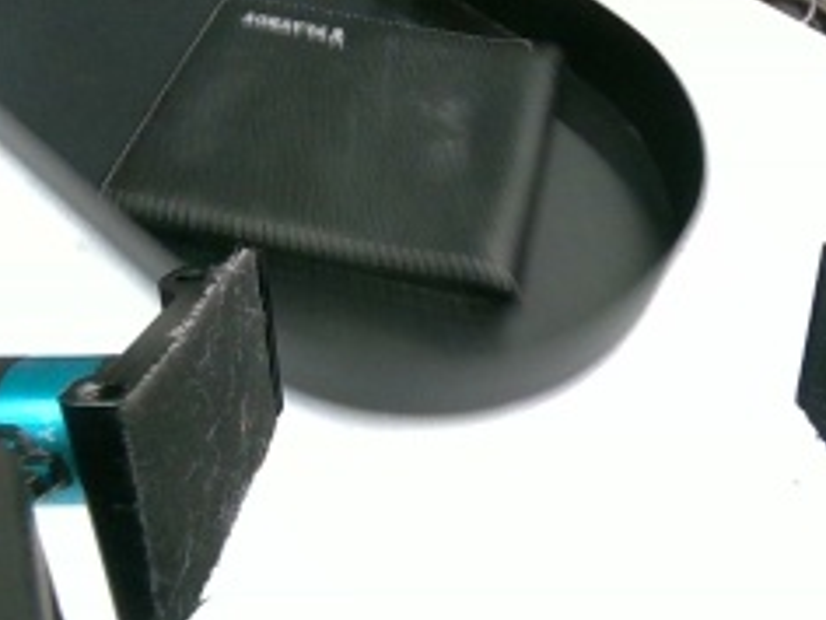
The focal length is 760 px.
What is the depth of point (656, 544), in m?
0.178
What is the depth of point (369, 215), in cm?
19.9
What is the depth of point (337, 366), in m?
0.171
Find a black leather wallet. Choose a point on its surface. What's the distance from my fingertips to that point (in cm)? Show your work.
Where the fingertips would meet: pixel (538, 380), depth ≈ 11.2 cm
Black leather wallet: pixel (337, 145), depth ≈ 21.2 cm
Ahead = object depth - fingertip depth = 21.2 - 11.2 = 10.0 cm
Right of the fingertips ≈ -4.8 cm
Down from the fingertips ≈ -6.0 cm
Total distance = sqrt(ahead^2 + right^2 + down^2) = sqrt(10.0^2 + (-4.8)^2 + (-6.0)^2) = 12.6 cm
